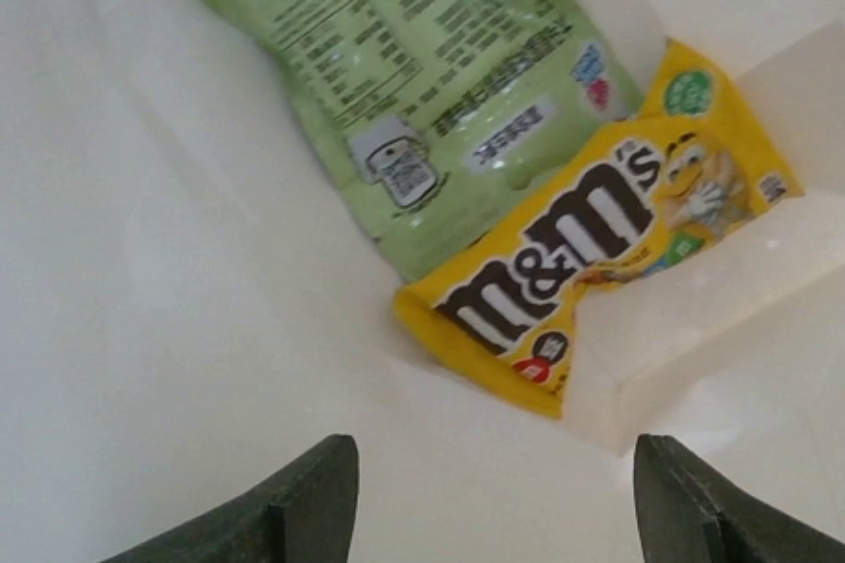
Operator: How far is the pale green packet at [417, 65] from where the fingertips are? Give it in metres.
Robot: Looks like 0.129 meters.
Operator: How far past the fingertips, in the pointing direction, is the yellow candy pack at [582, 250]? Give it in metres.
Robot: 0.094 meters.
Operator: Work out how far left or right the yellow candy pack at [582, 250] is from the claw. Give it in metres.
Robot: Best guess: 0.025 meters right.
